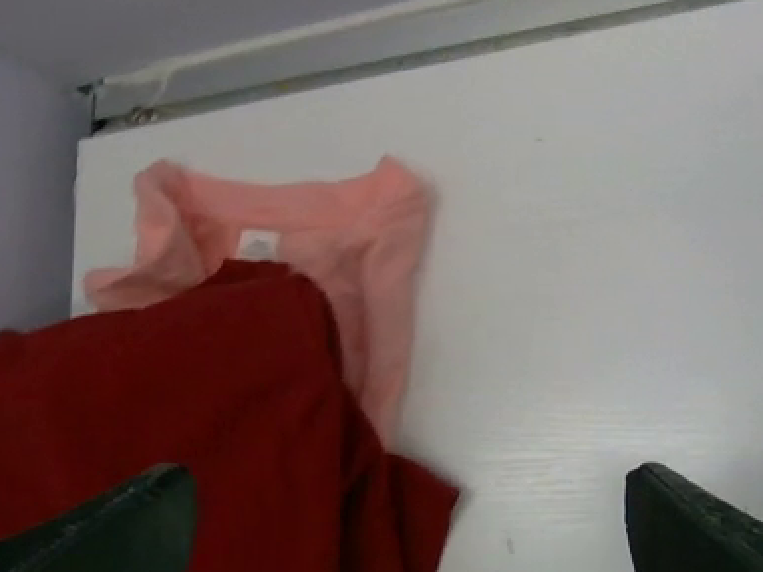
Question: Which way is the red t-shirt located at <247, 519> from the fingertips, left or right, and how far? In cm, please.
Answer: 7.9 cm left.

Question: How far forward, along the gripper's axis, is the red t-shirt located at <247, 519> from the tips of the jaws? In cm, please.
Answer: Around 9.1 cm.

